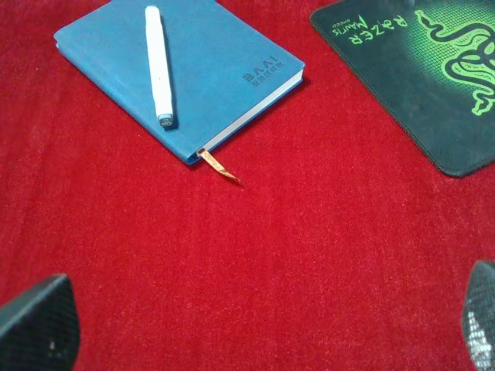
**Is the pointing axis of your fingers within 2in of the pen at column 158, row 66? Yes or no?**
No.

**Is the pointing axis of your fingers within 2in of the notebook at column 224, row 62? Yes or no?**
Yes.

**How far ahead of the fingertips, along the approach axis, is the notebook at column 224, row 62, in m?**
0.367

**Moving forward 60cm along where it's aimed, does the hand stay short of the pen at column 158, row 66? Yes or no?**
No.

